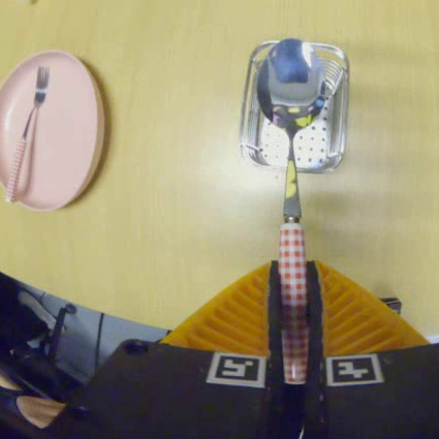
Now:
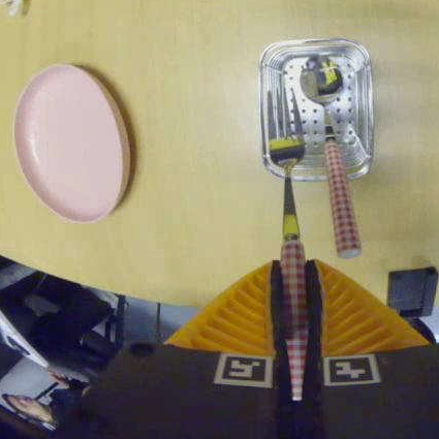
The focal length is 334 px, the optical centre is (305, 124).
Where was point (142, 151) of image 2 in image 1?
[114, 148]
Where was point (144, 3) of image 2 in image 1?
[149, 11]
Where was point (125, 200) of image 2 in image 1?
[86, 194]
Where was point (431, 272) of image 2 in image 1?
[394, 303]
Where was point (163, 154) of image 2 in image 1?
[134, 154]
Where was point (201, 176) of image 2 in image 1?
[167, 180]
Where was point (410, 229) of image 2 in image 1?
[375, 255]
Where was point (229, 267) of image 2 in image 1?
[178, 280]
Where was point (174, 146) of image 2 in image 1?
[146, 147]
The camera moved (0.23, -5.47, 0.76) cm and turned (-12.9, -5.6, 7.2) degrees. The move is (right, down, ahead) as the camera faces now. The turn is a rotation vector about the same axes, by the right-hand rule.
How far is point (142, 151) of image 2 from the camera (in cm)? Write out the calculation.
Same point in image 1: (114, 148)
Lens distortion: too large to triangulate
Depth by eye ≈ 33.9 cm
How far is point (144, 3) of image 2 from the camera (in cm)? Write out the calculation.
Same point in image 1: (149, 11)
Lens distortion: too large to triangulate
Depth by eye ≈ 32.0 cm
